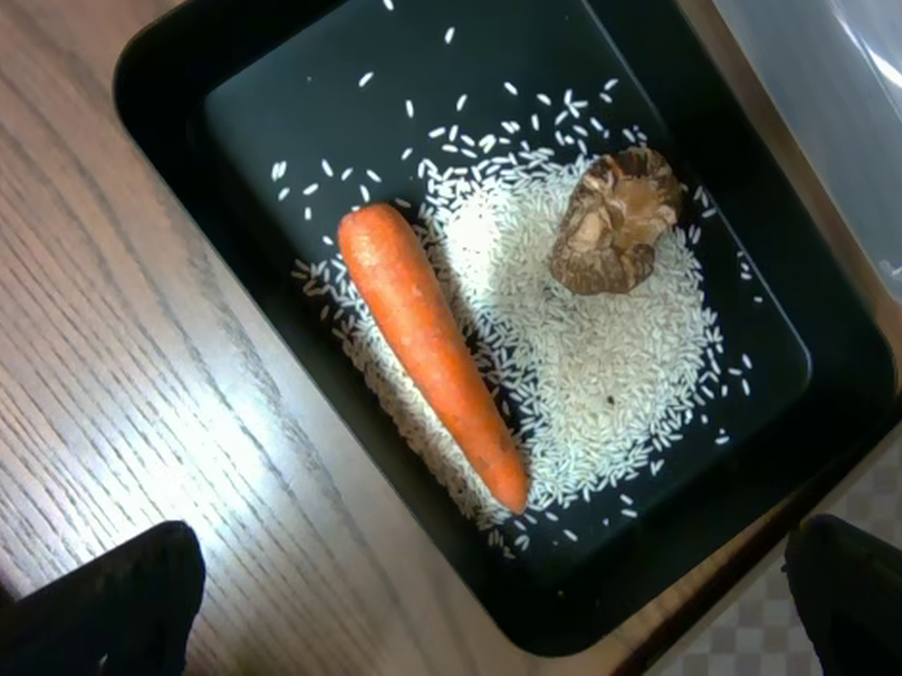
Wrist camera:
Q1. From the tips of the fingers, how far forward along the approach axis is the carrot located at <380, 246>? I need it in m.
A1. Approx. 0.146 metres.

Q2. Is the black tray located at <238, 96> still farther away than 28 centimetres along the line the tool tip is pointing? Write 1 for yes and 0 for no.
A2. 0

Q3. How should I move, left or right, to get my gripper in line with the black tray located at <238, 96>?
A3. Left.

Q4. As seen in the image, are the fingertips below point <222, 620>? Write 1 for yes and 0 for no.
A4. 0.

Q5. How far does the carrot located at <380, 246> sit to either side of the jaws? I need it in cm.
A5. 4.2 centimetres left.

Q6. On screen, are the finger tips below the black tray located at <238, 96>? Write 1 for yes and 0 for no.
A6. 1.

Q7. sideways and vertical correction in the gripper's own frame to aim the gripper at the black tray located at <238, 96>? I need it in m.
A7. 0.103 metres left, 0.047 metres up.

